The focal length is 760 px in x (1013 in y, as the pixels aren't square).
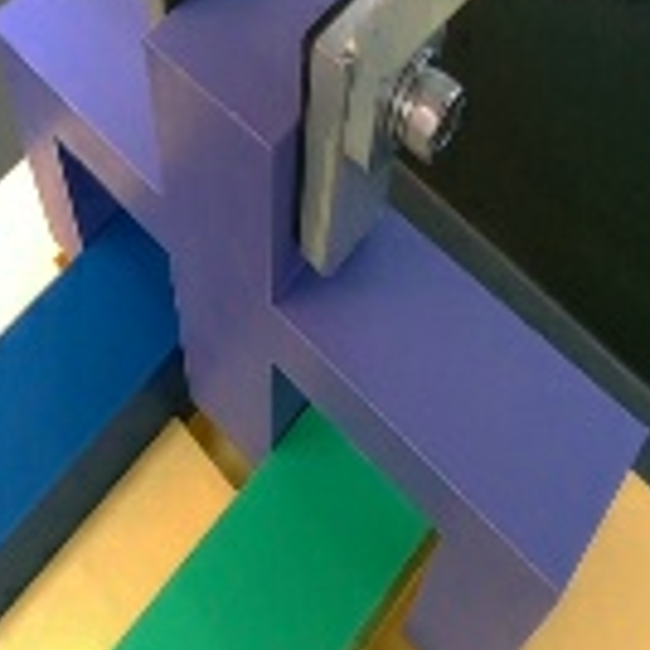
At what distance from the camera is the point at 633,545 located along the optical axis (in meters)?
0.21

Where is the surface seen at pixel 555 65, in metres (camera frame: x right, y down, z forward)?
(0.074, -0.063, 0.256)

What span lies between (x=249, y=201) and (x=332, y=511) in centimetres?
7.3

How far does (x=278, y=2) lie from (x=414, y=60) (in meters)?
0.03

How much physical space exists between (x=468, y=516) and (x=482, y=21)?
166 millimetres

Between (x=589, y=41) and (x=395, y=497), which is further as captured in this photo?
(x=589, y=41)

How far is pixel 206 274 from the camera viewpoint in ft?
0.54

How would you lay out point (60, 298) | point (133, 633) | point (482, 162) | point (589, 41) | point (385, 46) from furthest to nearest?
point (482, 162) → point (589, 41) → point (60, 298) → point (133, 633) → point (385, 46)

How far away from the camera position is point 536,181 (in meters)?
0.28

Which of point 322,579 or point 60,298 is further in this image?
point 60,298

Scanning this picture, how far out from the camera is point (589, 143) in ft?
0.86

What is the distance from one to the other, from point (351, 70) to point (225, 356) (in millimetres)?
82

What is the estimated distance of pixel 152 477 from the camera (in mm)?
213

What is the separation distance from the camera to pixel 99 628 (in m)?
0.20

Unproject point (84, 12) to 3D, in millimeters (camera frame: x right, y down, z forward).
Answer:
(-60, -59, 183)

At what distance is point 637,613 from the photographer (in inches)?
8.09

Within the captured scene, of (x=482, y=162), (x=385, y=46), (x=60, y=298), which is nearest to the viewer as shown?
(x=385, y=46)

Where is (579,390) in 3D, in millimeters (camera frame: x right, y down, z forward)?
(47, 9, 149)

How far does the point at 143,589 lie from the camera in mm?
201

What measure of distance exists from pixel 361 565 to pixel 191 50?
0.324ft

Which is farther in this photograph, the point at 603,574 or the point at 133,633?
the point at 603,574

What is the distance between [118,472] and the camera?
0.21 m

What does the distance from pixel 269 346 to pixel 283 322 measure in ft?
0.04
